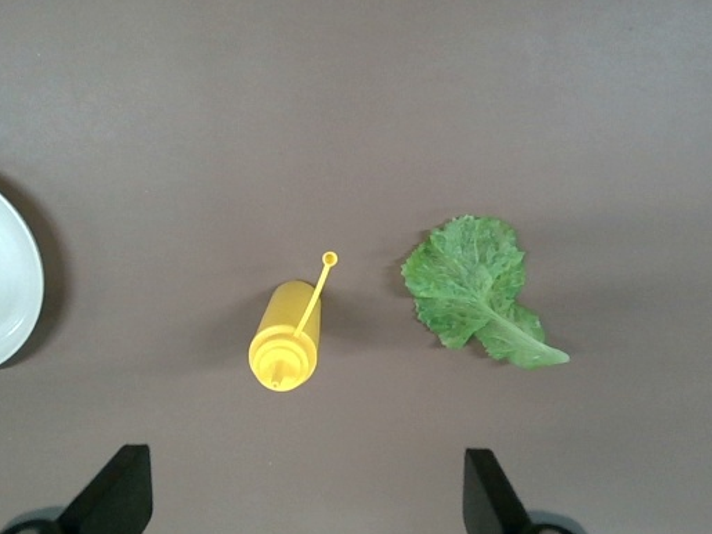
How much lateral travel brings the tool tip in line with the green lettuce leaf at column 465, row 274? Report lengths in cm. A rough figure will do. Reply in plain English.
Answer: The TCP must translate sideways to align with the green lettuce leaf at column 465, row 274, by 12 centimeters right.
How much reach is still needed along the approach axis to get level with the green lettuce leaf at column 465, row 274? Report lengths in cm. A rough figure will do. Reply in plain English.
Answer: Ignoring sideways offset, the green lettuce leaf at column 465, row 274 is ahead of the fingertips along the approach axis by 33 centimeters.
